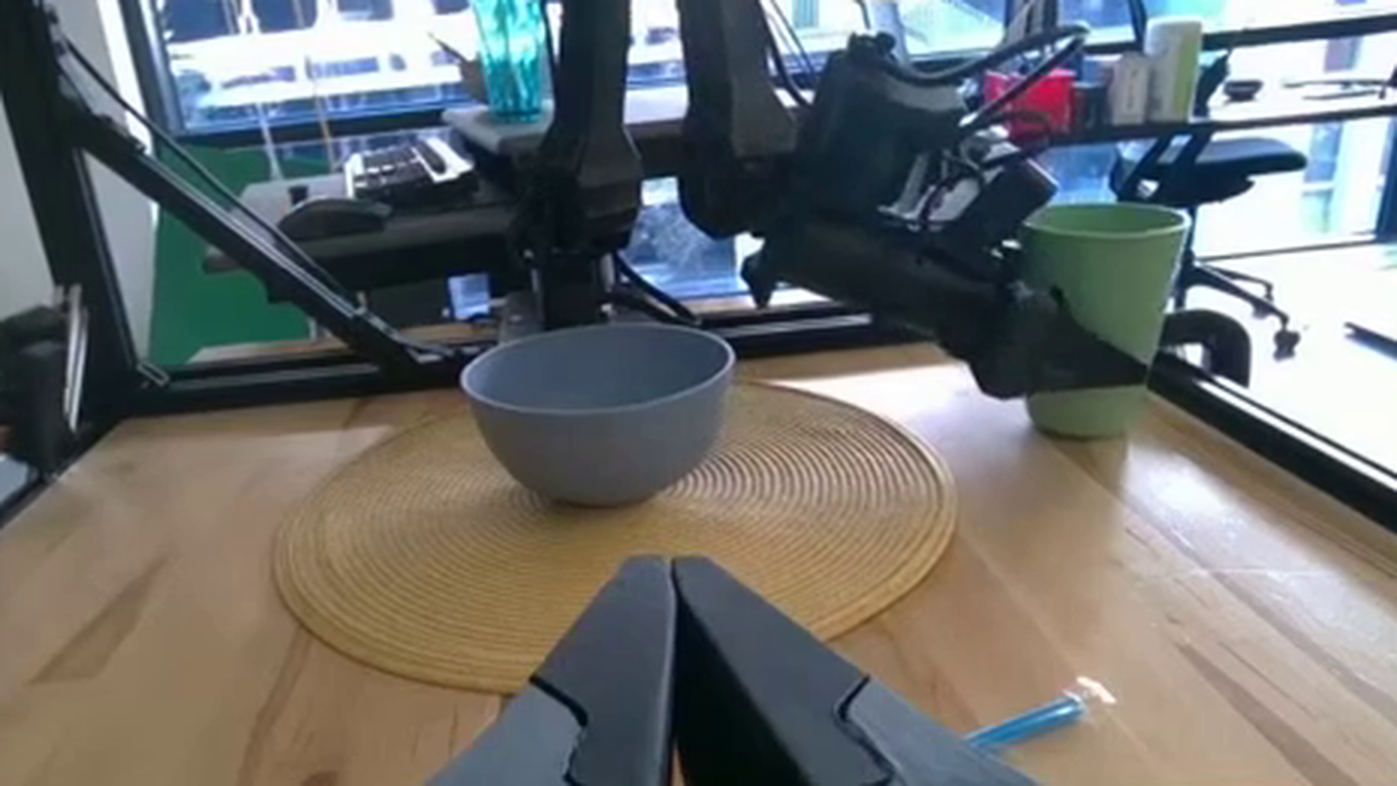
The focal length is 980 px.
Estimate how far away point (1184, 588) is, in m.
0.415
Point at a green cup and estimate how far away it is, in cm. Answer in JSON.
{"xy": [1100, 245], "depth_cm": 50.5}
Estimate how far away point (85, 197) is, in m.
0.689
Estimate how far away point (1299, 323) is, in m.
3.276
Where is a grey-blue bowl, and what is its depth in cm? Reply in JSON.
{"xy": [645, 420], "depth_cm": 46.4}
